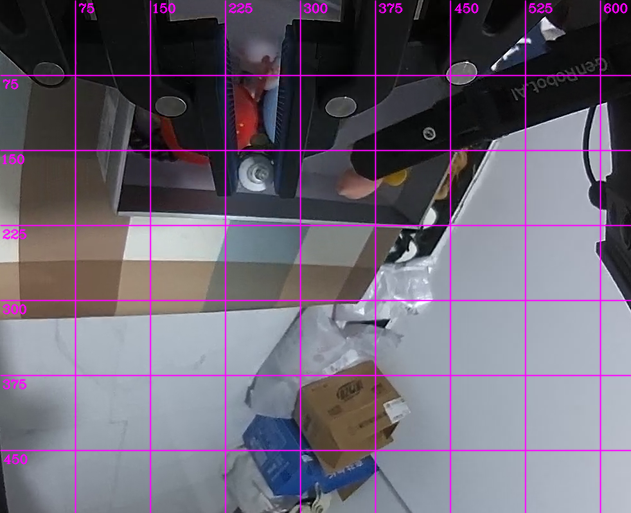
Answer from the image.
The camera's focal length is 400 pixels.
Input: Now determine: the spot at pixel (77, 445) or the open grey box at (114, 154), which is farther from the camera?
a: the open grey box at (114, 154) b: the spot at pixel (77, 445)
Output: b: the spot at pixel (77, 445)
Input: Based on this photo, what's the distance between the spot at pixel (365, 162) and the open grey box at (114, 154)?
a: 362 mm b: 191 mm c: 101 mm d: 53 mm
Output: c: 101 mm
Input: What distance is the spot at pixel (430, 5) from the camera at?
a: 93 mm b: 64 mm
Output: b: 64 mm
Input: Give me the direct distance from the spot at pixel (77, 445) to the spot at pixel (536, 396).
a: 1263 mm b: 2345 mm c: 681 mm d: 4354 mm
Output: a: 1263 mm
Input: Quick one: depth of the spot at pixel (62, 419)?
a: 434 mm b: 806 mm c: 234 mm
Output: b: 806 mm
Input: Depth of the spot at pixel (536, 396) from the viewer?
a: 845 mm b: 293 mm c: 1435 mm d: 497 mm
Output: a: 845 mm
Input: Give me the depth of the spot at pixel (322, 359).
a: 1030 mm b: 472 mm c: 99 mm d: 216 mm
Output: a: 1030 mm
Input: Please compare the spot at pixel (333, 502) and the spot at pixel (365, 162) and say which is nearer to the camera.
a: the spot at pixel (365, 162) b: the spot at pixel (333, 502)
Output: a: the spot at pixel (365, 162)
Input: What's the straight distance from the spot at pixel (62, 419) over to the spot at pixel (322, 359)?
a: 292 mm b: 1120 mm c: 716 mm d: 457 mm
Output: c: 716 mm
